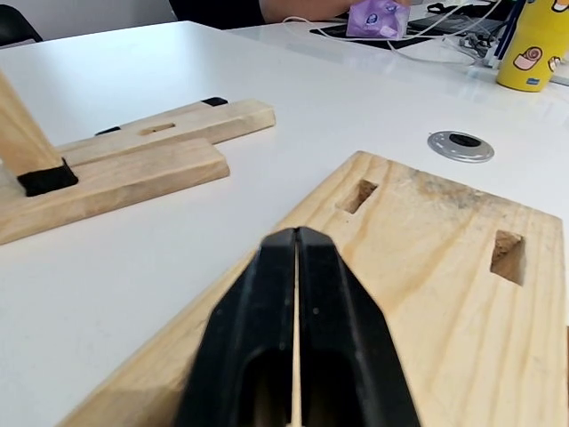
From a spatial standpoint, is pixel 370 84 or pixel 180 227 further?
pixel 370 84

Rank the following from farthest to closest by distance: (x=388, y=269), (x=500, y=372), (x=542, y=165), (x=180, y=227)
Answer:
(x=542, y=165) > (x=180, y=227) > (x=388, y=269) > (x=500, y=372)

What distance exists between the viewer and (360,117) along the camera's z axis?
0.305 m

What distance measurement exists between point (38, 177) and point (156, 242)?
0.085 metres

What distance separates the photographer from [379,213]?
0.154 m

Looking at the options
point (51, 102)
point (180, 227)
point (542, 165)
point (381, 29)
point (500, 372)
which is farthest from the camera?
point (381, 29)

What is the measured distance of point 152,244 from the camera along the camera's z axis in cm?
16.3

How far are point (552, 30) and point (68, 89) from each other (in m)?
0.638

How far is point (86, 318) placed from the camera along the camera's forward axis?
129 mm

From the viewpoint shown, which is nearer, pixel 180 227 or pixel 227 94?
pixel 180 227

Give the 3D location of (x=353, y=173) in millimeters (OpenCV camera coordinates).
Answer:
(44, -36, 183)

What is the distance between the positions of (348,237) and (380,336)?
0.271ft

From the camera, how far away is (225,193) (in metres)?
0.201

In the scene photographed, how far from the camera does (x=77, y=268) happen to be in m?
0.150

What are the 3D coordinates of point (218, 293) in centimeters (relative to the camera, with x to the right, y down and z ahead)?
(-3.0, 2.8, 11.5)

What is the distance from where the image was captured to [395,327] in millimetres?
106

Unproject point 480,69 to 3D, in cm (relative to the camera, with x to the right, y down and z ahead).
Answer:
(33.8, -27.7, 47.2)

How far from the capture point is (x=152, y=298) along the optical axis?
0.138 metres

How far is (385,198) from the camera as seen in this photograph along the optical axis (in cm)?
16.4

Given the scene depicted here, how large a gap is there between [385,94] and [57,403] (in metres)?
0.417

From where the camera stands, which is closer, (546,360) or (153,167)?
(546,360)

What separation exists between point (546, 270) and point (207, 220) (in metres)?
0.185
